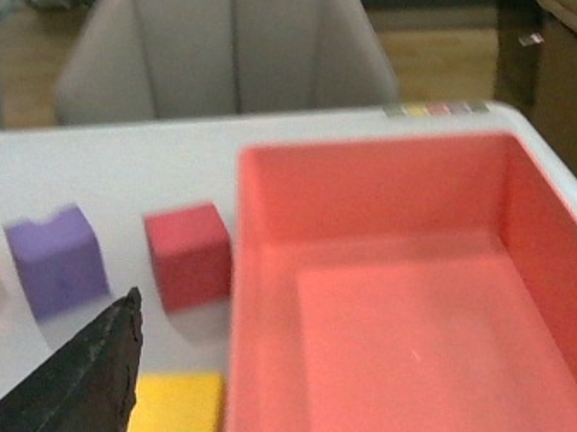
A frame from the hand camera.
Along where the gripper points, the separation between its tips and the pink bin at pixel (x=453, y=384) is 26.7 centimetres.
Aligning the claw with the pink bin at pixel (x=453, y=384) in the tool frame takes 7.2 centimetres right and 32.3 centimetres down.
